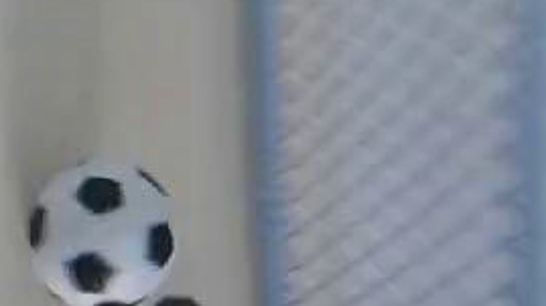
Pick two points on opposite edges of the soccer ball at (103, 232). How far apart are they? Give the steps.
Real size: about 2.9 cm
Endpoints: (32, 243), (168, 223)
Size in pixels = sqrt((168 - 32)^2 + (243 - 223)^2) = 137 px
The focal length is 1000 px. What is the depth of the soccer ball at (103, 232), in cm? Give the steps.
Depth = focal length * real size / size in pixels = 1000 * 2.9 / 137 = 21.2 cm
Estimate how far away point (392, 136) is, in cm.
29.6
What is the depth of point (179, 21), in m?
0.258
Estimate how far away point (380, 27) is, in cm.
29.6
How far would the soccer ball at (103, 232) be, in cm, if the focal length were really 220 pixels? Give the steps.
Depth = focal length * real size / size in pixels = 220 * 2.9 / 137 = 4.7 cm
